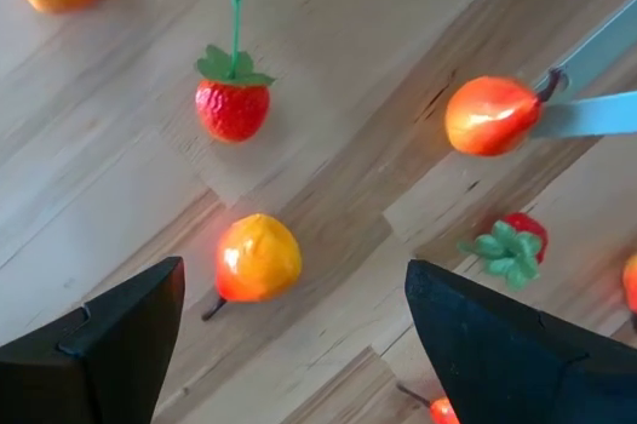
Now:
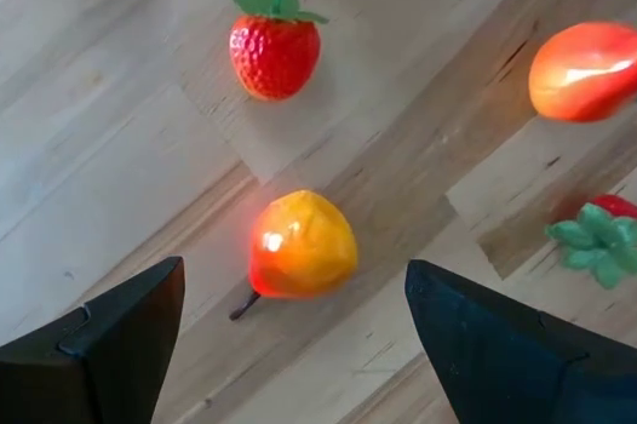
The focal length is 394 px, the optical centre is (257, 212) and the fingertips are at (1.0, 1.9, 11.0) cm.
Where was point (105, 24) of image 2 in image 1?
[100, 81]
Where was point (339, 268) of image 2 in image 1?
[283, 278]
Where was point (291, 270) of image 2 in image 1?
[246, 280]
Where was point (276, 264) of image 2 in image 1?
[235, 275]
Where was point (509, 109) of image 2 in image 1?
[433, 142]
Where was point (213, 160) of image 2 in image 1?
[187, 188]
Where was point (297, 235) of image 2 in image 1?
[250, 251]
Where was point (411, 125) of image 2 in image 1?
[351, 157]
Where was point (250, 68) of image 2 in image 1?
[212, 119]
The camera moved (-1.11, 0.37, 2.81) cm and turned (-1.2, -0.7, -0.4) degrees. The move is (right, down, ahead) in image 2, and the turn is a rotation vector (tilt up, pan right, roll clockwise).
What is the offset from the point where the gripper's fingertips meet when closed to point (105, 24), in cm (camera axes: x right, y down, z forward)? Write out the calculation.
Same point in image 1: (100, 81)
Lens distortion: small
With the camera's turn undone = (100, 81) rotated by (1.2, 0.7, 0.4) degrees = (105, 71)
Shift in y = 71 - 24 = 47 px
Pixels from centre = 71 - 212 = -141 px
Depth = (focal length * move down - pixels from centre * move ahead) / shift = (394 * 0.37 - (-141) * 2.81) / 47 = (145.78 - (-396.21)) / 47 = 541.99 / 47 = 11.5 cm
Right of the camera = (x - centre x) * depth / focal length = (105 - 257) * 11.5 / 394 = -4.4 cm
Down from the camera = (y - centre y) * depth / focal length = (24 - 212) * 11.5 / 394 = -5.5 cm
Offset = (right, down, depth) - fingertips = (-4.4, -5.5, 11.5) - (1.0, 1.9, 11.0) = (-5.4, -7.4, 0.5) cm
Between the fingers? no
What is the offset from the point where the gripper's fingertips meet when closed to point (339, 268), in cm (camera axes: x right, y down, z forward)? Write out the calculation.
Same point in image 1: (283, 278)
Lens distortion: small
With the camera's turn undone = (283, 278) rotated by (1.2, 0.7, 0.4) degrees = (287, 270)
Shift in x = 287 - 339 = -52 px
Pixels from centre = 287 - 257 = 30 px
Depth = (focal length * move right - pixels from centre * move ahead) / shift = (394 * (-1.11) - 30 * 2.81) / (-52) = (-437.34 - 84.3) / (-52) = -521.64 / (-52) = 10.0 cm
Right of the camera = (x - centre x) * depth / focal length = (339 - 257) * 10.0 / 394 = 2.1 cm
Down from the camera = (y - centre y) * depth / focal length = (268 - 212) * 10.0 / 394 = 1.4 cm
Offset = (right, down, depth) - fingertips = (2.1, 1.4, 10.0) - (1.0, 1.9, 11.0) = (1.1, -0.5, -1.0) cm
Between the fingers? yes
